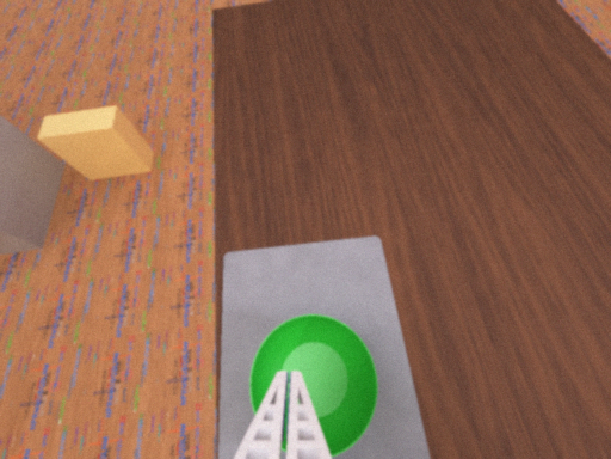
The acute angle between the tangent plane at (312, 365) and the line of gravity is 90 deg.
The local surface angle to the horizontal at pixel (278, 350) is 51 deg.
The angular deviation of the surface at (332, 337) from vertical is 41 deg.
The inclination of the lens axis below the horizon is 65 deg.
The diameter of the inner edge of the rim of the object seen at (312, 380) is 16.4 cm.
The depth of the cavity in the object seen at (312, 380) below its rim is 6.0 cm.
